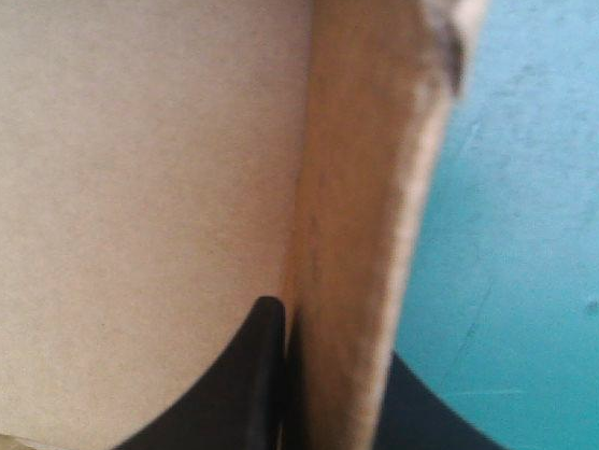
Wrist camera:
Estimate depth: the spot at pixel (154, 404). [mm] I'd say 191 mm.
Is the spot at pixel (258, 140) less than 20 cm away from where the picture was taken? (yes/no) yes
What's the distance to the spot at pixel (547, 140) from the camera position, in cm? About 14.9 cm from the camera.
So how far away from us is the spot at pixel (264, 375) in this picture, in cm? Approximately 8.7 cm.
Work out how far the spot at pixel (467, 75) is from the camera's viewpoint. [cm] Its depth is about 14.3 cm.
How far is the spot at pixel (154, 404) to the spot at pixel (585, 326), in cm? Just about 14.4 cm.
